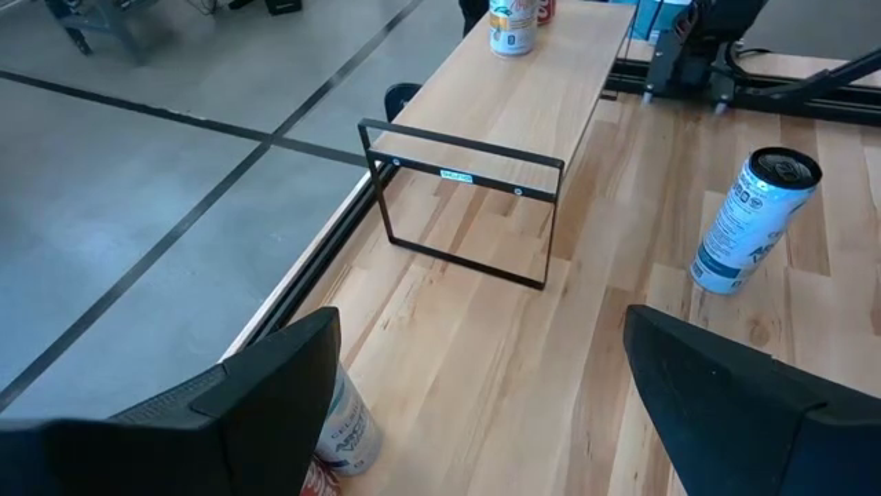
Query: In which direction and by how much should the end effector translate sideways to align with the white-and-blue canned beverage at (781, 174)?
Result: right by 0.27 m
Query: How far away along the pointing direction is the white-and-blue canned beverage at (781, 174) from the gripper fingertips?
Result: 0.27 m
